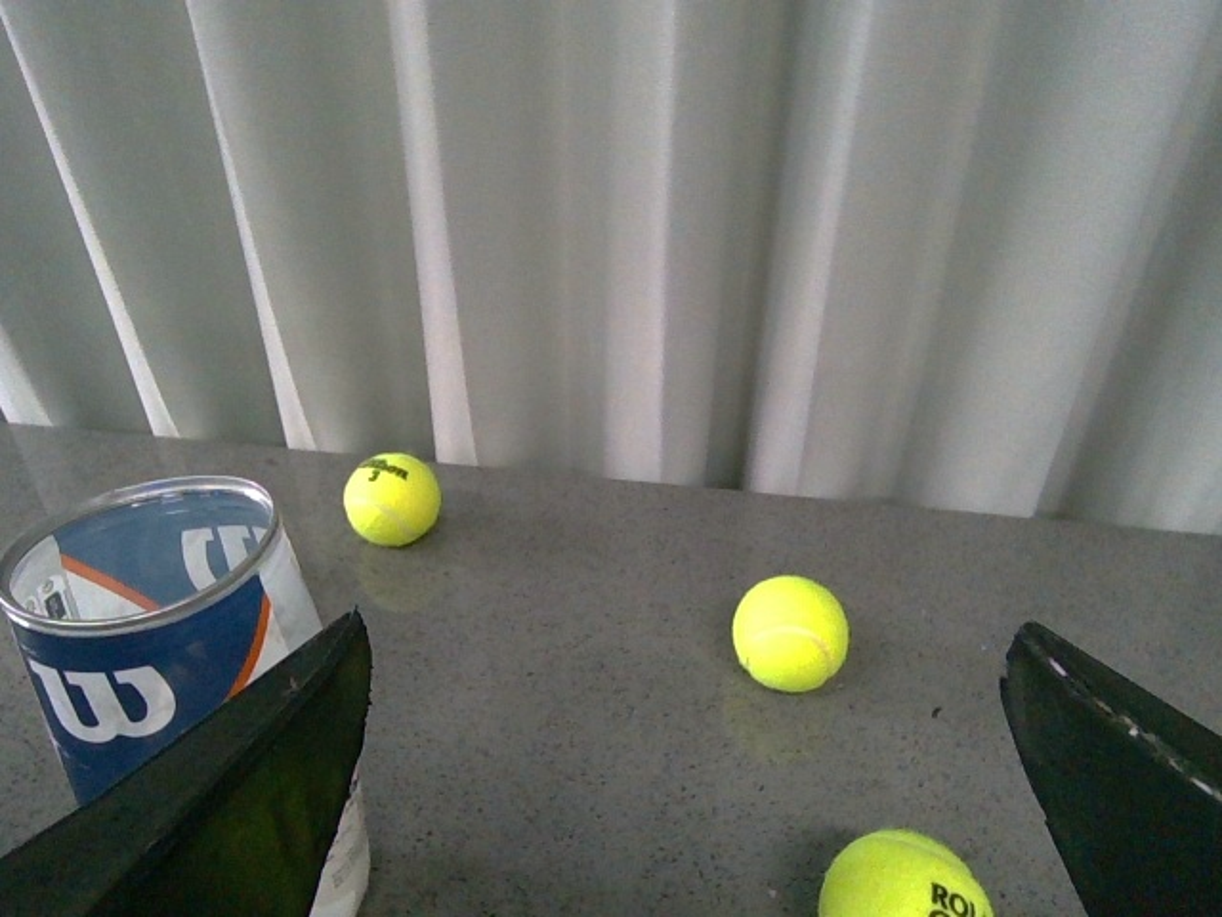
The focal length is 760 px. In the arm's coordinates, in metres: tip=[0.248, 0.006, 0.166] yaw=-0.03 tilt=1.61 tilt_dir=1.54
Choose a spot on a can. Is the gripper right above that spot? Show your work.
Can: pixel (107, 640)
Going straight down, the gripper lands: below the picture
Offset right in the picture: about -0.141 m
Offset up in the picture: about 0.075 m
Picture right, in the arm's axes = (cos(yaw), sin(yaw)) = (cos(-0.03), sin(-0.03)) = (1.000, -0.030)
Picture up, in the arm's axes = (-sin(yaw), cos(yaw)) = (0.030, 1.000)
Move = offset right * picture right + offset up * picture up = -0.141 * (1.000, -0.030) + 0.075 * (0.030, 1.000) = (-0.139, 0.079) m
New position = tip + move = (0.248, 0.006) + (-0.139, 0.079) = (0.109, 0.085) m
Length of the move = sqrt((-0.139)^2 + 0.079^2) = 0.160 m
Lined up (within 0.02 m)? 0.160 >= 0.02, so no
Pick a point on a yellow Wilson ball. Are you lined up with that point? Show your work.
Yellow Wilson ball: pixel (791, 625)
Going straight down, the gripper lands: below the picture
Offset right in the picture: about 0.086 m
Offset up in the picture: about 0.256 m
Picture right, in the arm's axes = (cos(yaw), sin(yaw)) = (cos(-0.03), sin(-0.03)) = (1.000, -0.030)
Picture up, in the arm's axes = (-sin(yaw), cos(yaw)) = (0.030, 1.000)
Move = offset right * picture right + offset up * picture up = 0.086 * (1.000, -0.030) + 0.256 * (0.030, 1.000) = (0.094, 0.253) m
New position = tip + move = (0.248, 0.006) + (0.094, 0.253) = (0.342, 0.259) m
Length of the move = sqrt(0.094^2 + 0.253^2) = 0.270 m
Lined up (within 0.02 m)? 0.270 >= 0.02, so no
